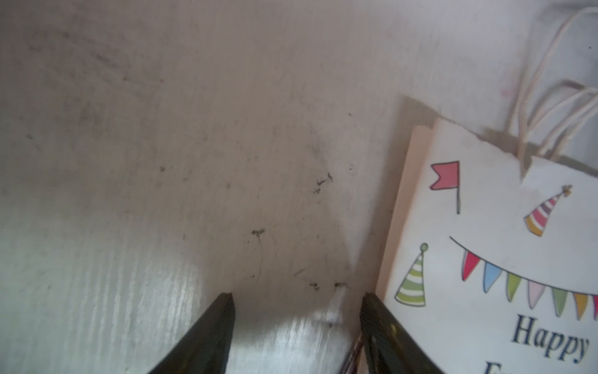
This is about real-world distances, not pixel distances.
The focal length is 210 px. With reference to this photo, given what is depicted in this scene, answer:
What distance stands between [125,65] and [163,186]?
0.153 feet

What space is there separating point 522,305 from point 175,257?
0.163 m

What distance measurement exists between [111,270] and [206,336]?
1.99 inches

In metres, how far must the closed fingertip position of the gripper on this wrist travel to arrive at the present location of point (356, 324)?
0.035

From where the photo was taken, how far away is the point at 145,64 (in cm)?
8.4

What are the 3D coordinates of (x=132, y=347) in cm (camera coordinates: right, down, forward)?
(-7.0, 6.3, 8.8)

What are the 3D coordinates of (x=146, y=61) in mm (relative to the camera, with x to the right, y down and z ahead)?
(-61, -47, 84)

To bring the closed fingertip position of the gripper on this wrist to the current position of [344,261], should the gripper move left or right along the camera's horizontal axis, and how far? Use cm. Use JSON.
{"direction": "right", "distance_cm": 2.3}

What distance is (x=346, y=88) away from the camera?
0.323 ft

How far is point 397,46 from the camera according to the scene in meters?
0.101

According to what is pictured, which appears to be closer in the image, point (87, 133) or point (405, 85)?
point (87, 133)

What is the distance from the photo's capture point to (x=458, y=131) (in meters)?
0.093

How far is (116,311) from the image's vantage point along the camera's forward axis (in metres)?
0.086

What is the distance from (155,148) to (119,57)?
3.5 cm

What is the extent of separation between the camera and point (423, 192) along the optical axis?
0.092 meters

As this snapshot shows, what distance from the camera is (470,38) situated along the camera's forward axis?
0.353 ft

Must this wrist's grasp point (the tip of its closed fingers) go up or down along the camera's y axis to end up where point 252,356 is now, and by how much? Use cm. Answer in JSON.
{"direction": "down", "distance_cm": 2.4}

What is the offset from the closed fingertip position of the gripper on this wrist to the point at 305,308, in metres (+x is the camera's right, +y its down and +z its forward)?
(0.003, 0.005, 0.006)

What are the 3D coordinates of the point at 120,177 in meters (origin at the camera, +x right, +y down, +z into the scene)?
(-0.072, -0.003, 0.084)

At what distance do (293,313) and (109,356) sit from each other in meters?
0.078

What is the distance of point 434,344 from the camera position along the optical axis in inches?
3.68

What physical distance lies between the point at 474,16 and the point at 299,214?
131mm

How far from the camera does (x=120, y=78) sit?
82 millimetres
